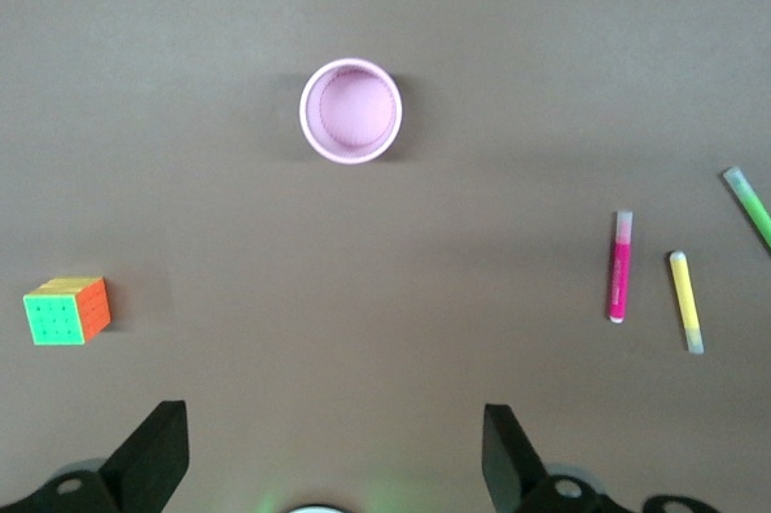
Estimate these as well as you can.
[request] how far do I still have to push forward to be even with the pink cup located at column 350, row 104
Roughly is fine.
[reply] around 38 cm
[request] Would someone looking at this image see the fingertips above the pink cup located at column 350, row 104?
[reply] no
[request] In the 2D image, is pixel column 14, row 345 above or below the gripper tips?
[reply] above
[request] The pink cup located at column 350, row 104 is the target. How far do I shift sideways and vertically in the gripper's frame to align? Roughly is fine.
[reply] left by 1 cm, up by 18 cm
